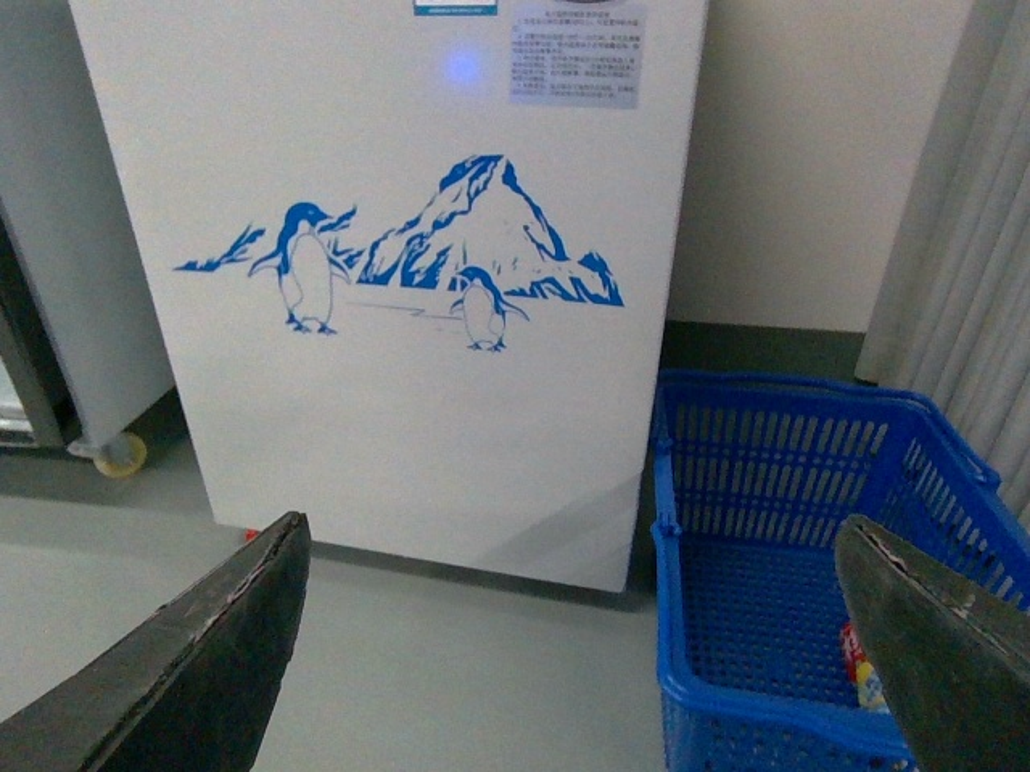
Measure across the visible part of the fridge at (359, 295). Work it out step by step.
Actual size ~ 50.1 cm
Edges: (153, 295), (665, 295)
Size in pixels = 665 - 153 = 512 px
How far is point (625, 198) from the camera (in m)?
0.512
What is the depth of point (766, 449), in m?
0.794
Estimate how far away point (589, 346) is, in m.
0.582
